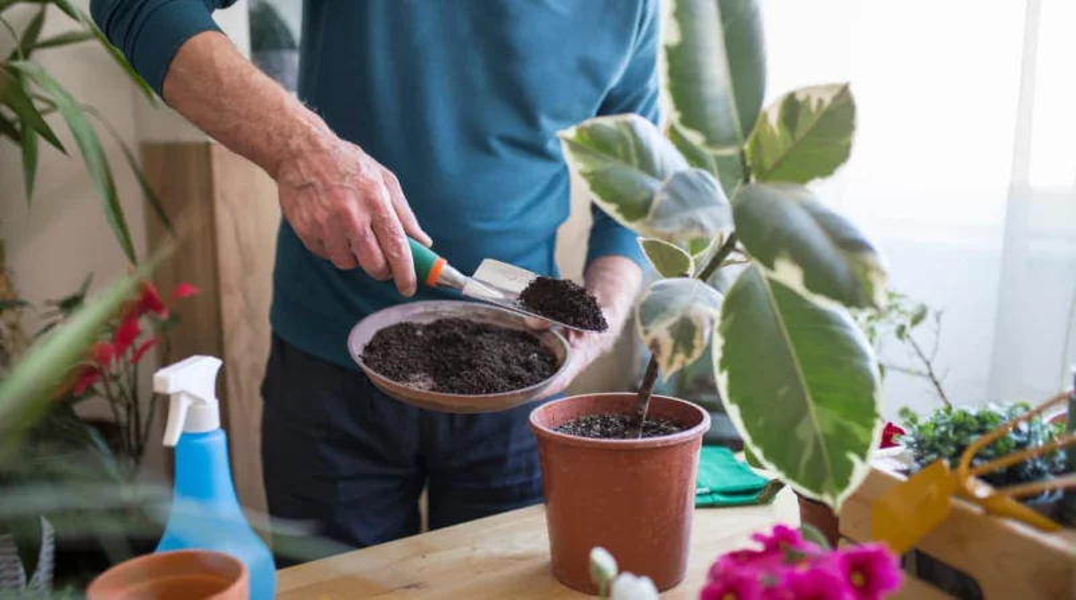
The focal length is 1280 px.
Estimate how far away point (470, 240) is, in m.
1.621
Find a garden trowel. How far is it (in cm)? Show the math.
Location: (479, 283)
Endpoints: (412, 257), (596, 330)
Size in pixels = sqrt((596 - 412)^2 + (330 - 257)^2) = 198 px
Physical size: about 21.5 cm
Depth = focal length * physical size / size in pixels = 1280 * 21.5 / 198 = 139.0 cm
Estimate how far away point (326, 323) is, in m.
1.635
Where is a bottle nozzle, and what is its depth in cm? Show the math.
Location: (190, 396)
Endpoints: (175, 444), (194, 357)
Size in pixels = sqrt((194 - 175)^2 + (444 - 357)^2) = 89 px
Physical size: about 7.9 cm
Depth = focal length * physical size / size in pixels = 1280 * 7.9 / 89 = 113.6 cm
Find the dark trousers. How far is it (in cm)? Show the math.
Location: (382, 458)
Endpoints: (264, 439), (541, 484)
Size in pixels = sqrt((541 - 264)^2 + (484 - 439)^2) = 281 px
Physical size: about 36.4 cm
Depth = focal length * physical size / size in pixels = 1280 * 36.4 / 281 = 165.8 cm
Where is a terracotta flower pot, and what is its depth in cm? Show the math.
Location: (619, 490)
Endpoints: (605, 396), (630, 571)
Size in pixels = sqrt((630 - 605)^2 + (571 - 396)^2) = 177 px
Physical size: about 16.6 cm
Depth = focal length * physical size / size in pixels = 1280 * 16.6 / 177 = 120.0 cm
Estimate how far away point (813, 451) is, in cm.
99.5
